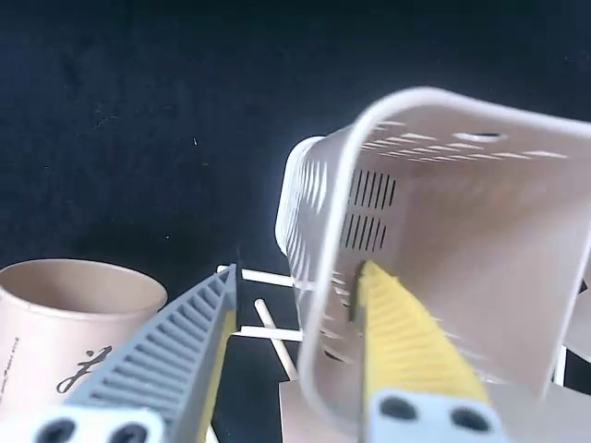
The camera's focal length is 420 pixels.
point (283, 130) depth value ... 243 mm
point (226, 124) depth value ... 243 mm
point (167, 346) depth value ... 94 mm
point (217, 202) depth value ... 241 mm
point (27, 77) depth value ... 242 mm
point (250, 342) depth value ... 239 mm
